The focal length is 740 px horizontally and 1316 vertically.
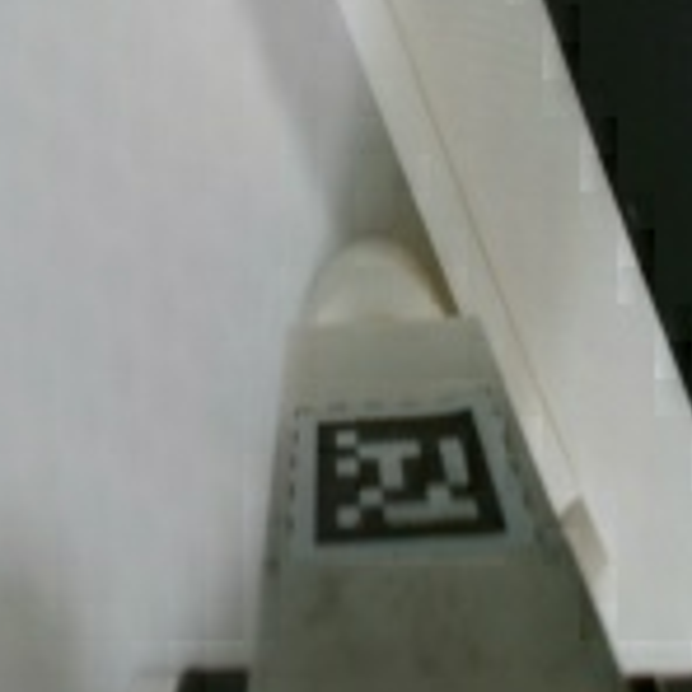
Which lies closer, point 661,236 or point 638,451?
point 638,451

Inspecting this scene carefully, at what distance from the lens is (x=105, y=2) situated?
0.479 feet

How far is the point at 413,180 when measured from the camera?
0.409 feet

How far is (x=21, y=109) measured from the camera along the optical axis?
0.149 meters

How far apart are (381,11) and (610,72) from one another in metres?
0.056

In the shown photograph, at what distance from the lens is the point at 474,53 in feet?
0.401

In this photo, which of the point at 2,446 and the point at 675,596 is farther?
the point at 2,446

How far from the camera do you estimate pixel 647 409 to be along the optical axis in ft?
0.429

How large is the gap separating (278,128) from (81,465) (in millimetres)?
58

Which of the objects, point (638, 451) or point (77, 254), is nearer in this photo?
point (638, 451)

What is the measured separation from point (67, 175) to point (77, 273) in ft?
0.037

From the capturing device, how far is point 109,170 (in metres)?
0.150

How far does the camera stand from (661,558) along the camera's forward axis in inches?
5.29

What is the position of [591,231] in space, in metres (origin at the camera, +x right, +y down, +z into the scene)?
(0.042, -0.011, 0.126)

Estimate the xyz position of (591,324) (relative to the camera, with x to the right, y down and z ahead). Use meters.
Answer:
(0.043, -0.002, 0.129)

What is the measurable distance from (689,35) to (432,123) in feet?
0.206

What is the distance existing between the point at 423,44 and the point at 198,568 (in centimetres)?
8.0

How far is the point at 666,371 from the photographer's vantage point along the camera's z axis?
0.130 m

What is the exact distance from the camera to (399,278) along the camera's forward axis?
0.140m

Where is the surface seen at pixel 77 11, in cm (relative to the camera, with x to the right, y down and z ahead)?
(-5.3, -3.7, 14.6)
